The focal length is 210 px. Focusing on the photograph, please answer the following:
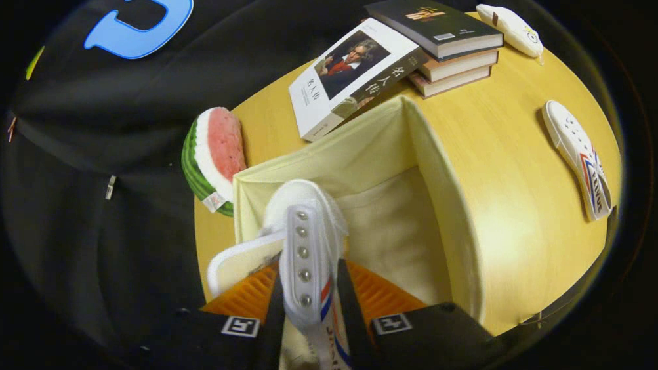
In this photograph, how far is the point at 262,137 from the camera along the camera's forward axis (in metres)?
0.48

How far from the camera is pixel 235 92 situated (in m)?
0.57

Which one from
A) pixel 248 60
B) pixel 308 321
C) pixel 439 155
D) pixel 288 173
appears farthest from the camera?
pixel 248 60

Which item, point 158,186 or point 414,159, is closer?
point 414,159

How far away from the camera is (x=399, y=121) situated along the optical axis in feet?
0.61

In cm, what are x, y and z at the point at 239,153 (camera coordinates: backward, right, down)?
(-43.4, -19.5, -7.8)

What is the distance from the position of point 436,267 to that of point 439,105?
0.30 metres

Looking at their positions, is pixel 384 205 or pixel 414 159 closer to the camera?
pixel 414 159

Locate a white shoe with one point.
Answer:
(304, 244)

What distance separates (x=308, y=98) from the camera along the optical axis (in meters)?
0.38

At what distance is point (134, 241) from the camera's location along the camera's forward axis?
0.55 metres

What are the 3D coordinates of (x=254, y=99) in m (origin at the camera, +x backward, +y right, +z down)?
(-0.551, -0.213, -0.285)

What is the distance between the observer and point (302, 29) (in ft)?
1.49

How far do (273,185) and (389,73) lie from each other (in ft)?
0.81

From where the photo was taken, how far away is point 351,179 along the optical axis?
0.28 metres

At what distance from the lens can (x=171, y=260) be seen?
0.66 metres

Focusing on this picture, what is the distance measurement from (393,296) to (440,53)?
346 mm

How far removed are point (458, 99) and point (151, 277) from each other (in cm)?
111.4

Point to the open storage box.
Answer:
(445, 198)
